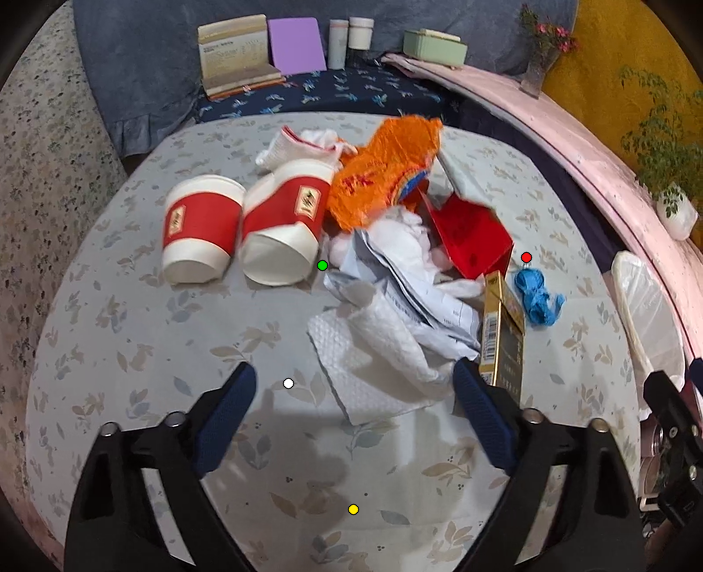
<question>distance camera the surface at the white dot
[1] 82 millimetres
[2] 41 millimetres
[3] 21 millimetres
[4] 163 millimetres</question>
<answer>[4] 163 millimetres</answer>
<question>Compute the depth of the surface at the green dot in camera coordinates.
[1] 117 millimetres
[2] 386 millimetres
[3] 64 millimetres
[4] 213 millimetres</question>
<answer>[4] 213 millimetres</answer>
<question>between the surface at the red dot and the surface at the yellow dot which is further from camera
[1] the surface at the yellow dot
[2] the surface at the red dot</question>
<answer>[2] the surface at the red dot</answer>
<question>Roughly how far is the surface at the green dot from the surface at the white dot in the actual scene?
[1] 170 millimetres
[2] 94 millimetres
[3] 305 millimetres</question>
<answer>[2] 94 millimetres</answer>
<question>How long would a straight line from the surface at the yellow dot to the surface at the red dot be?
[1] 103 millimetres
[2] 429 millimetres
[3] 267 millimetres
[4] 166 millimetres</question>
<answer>[3] 267 millimetres</answer>
